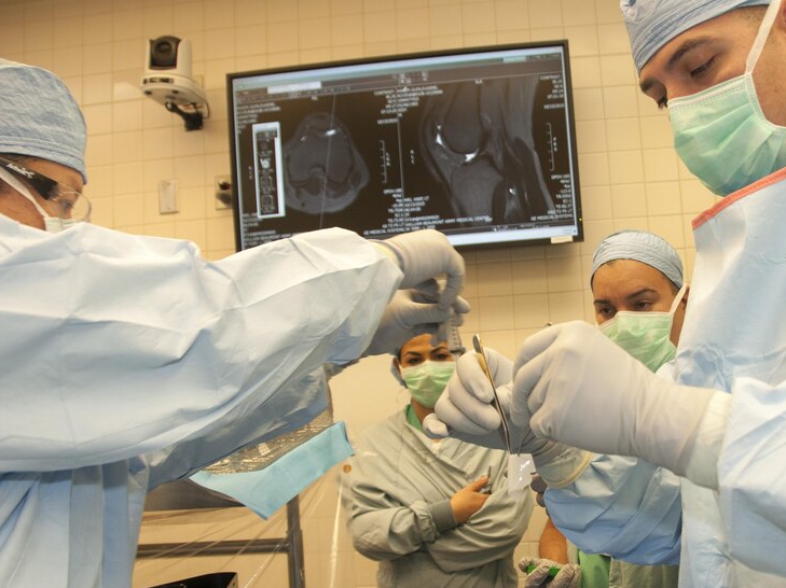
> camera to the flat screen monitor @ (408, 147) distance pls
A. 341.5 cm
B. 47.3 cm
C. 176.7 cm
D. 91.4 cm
A
